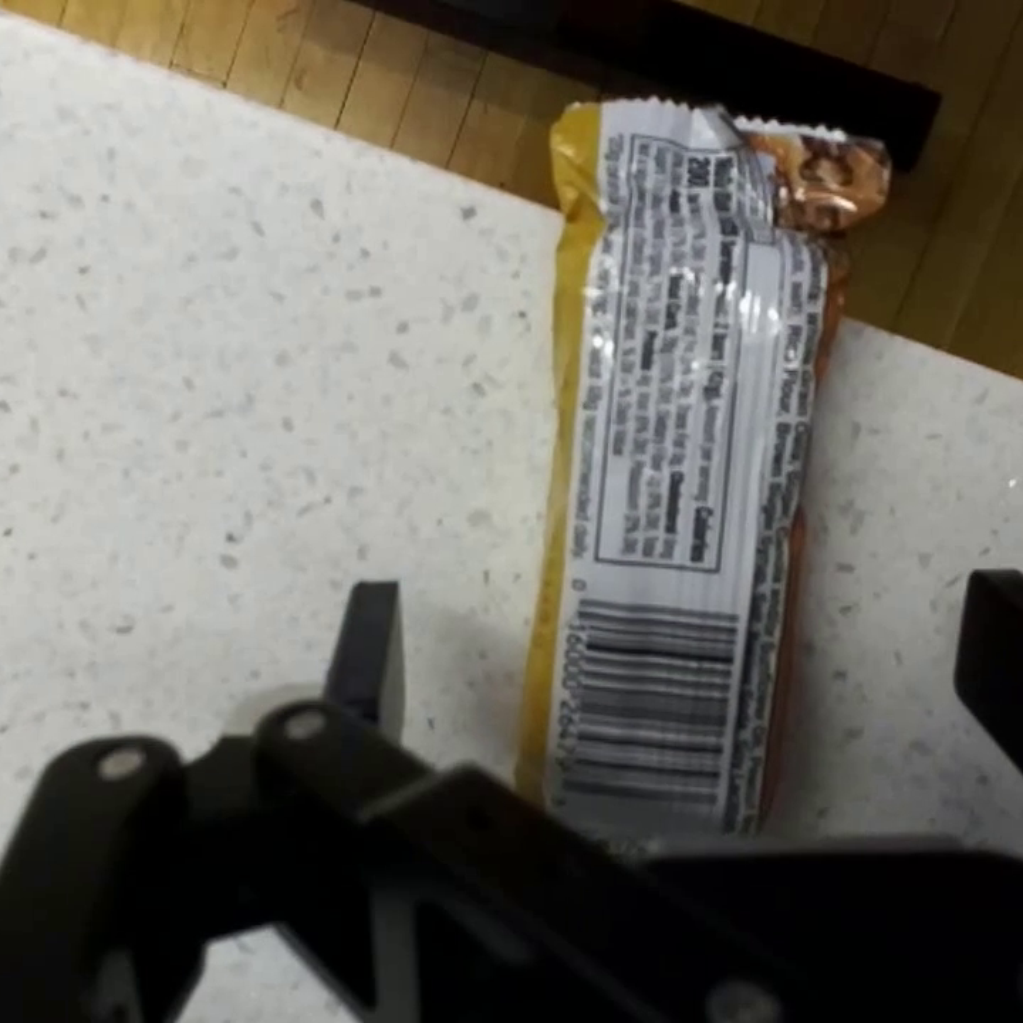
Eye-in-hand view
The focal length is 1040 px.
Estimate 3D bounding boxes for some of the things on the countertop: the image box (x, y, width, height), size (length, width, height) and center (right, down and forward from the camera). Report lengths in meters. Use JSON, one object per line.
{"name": "granola bar wrapper", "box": [517, 101, 372, 740], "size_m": [0.115, 0.050, 0.028], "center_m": [0.025, -0.007, 0.172]}

